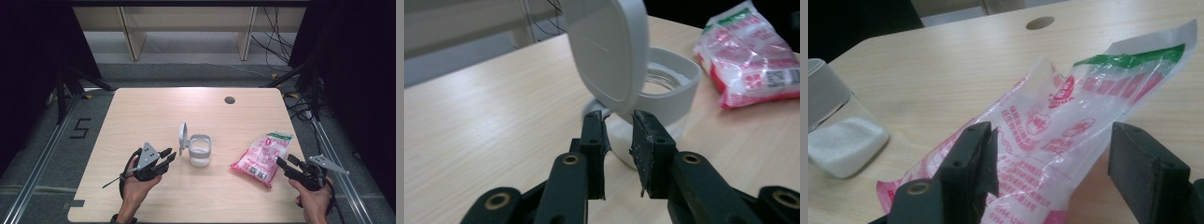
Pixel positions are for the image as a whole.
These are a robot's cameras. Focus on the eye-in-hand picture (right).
Which lies at a shorter distance from the camera: point x=889, y=118 or the bag at x=1061, y=141? -> The bag at x=1061, y=141.
Point x=1043, y=210 vs point x=1191, y=9, which is nearer the lens? -> Point x=1043, y=210.
Of point x=926, y=18 and point x=1058, y=43, which is a longer way from the camera? -> Point x=926, y=18.
How far is point x=1058, y=43 to the bag at x=1061, y=141? Roughly is fine. -> 25 centimeters.
